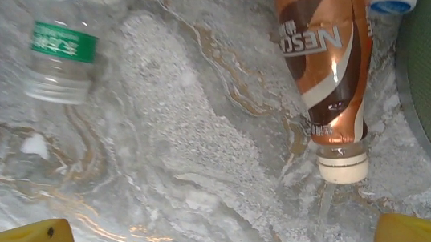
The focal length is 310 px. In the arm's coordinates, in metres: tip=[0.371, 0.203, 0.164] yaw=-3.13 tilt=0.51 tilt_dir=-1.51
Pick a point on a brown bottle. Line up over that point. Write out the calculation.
Brown bottle: at (324, 57)
Where the gripper would land: (228, 172)
Gap right in the image: about 0.058 m
Gap up in the image: about 0.072 m
Image right, in the arm's axes = (cos(yaw), sin(yaw)) = (cos(-3.13), sin(-3.13)) = (-1.000, -0.012)
Image up, in the arm's axes = (-sin(yaw), cos(yaw)) = (0.012, -1.000)
Move = gap right * image right + gap up * image up = 0.058 * (-1.000, -0.012) + 0.072 * (0.012, -1.000) = (-0.057, -0.073) m
Target = tip + move = (0.371, 0.203) + (-0.057, -0.073) = (0.314, 0.130) m
Length of the move = sqrt((-0.057)^2 + (-0.073)^2) = 0.093 m
Lined up already (within 0.02 m)? 0.093 >= 0.02, so no
